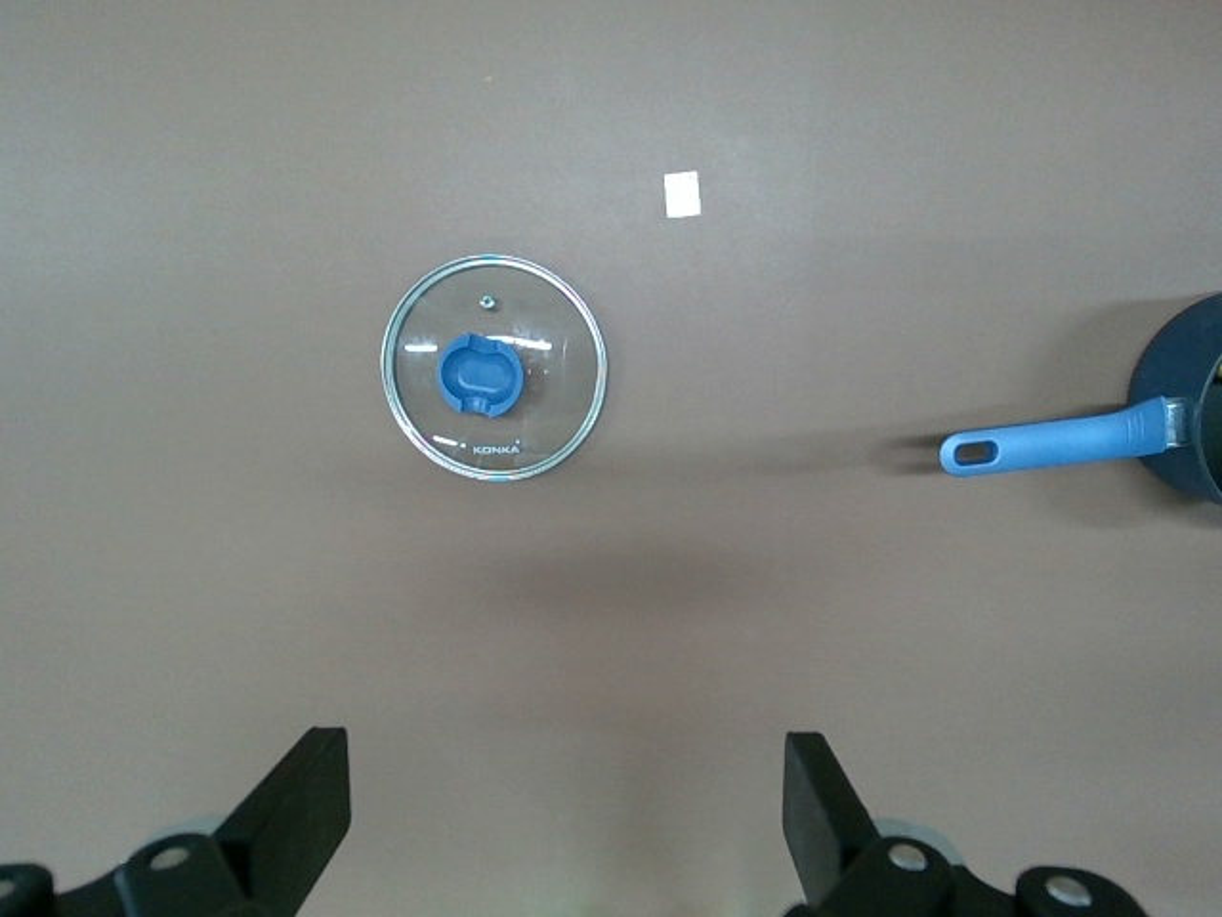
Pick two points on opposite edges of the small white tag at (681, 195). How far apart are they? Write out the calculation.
True size: about 3.2 cm
Endpoints: (680, 173), (684, 219)
Size in the image = sqrt((684 - 680)^2 + (219 - 173)^2) = 46 px
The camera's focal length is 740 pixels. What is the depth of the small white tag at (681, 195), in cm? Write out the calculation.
Distance = focal length * true size / size in the image = 740 * 3.2 / 46 = 51.5 cm
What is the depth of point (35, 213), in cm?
55.3
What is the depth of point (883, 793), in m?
0.62
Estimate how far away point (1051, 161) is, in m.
0.52
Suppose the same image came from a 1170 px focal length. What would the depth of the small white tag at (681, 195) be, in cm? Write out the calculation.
Distance = focal length * true size / size in the image = 1170 * 3.2 / 46 = 81.4 cm
